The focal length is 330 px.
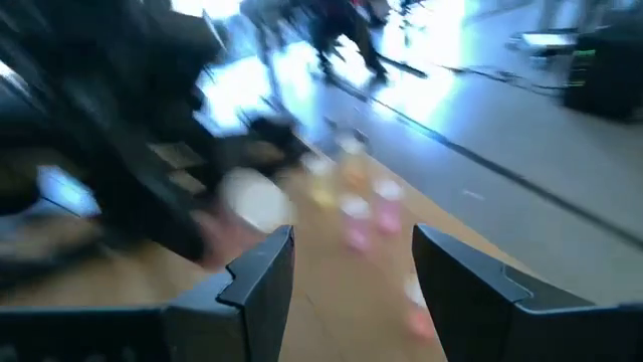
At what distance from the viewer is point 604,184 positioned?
171.2 centimetres

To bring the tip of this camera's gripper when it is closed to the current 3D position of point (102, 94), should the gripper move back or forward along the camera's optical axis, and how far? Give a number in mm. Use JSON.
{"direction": "forward", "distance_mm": 54}

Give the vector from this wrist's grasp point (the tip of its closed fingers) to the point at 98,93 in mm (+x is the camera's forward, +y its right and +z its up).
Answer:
(53, -126, 63)

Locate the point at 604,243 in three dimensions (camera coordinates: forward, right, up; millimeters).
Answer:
(1443, 1234, -281)

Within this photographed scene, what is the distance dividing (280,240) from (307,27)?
3070 mm

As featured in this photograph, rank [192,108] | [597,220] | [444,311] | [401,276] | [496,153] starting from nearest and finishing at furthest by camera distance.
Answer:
[444,311] → [192,108] → [401,276] → [597,220] → [496,153]

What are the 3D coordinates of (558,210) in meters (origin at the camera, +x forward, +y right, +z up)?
(1.610, 1.145, -0.148)

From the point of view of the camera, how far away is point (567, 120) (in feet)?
7.175

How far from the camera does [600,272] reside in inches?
52.78

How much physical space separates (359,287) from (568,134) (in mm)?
2343

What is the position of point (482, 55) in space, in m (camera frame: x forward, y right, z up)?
(3.098, 1.477, 1.196)

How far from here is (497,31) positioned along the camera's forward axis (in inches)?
138.45

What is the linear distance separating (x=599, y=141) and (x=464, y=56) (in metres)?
1.516

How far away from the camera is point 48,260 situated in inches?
21.60

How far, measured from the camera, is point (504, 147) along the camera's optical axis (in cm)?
203.7

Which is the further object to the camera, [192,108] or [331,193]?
[331,193]

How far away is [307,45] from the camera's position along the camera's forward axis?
3330 millimetres

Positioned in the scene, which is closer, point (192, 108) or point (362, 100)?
point (192, 108)

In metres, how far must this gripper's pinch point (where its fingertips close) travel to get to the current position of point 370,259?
0.248

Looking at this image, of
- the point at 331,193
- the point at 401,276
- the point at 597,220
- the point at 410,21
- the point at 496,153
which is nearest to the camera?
the point at 401,276

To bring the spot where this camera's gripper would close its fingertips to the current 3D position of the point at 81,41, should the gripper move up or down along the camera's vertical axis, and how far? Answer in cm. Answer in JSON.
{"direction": "up", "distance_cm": 8.6}

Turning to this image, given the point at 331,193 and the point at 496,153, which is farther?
the point at 496,153

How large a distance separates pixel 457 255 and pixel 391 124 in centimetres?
236.3

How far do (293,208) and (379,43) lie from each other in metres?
3.504

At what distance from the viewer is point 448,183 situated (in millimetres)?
1830

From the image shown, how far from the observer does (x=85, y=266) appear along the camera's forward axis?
1.853ft

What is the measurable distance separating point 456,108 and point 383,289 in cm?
240.1
